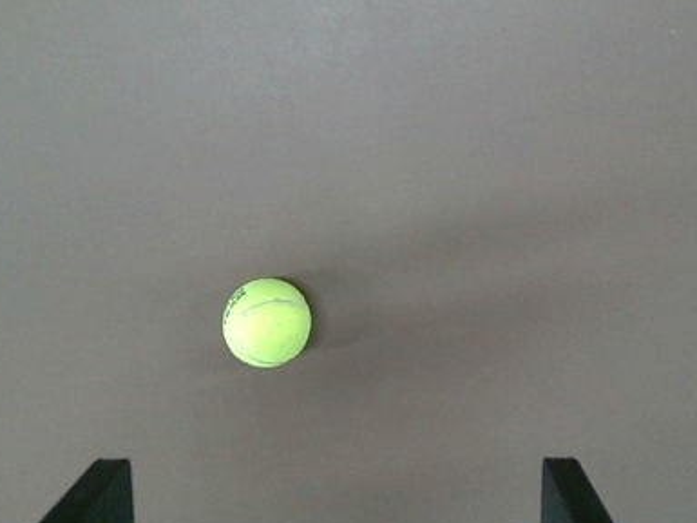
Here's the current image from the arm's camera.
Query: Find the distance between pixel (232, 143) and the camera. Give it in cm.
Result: I'd estimate 54.4 cm.
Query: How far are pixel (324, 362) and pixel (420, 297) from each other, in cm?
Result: They're about 9.6 cm apart.
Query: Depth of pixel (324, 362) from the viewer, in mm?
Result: Looks like 587 mm.
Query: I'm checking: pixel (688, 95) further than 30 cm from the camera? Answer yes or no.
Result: Yes
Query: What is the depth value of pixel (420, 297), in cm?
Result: It's 56.9 cm away.
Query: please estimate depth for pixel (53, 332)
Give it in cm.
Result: I'd estimate 59.0 cm.
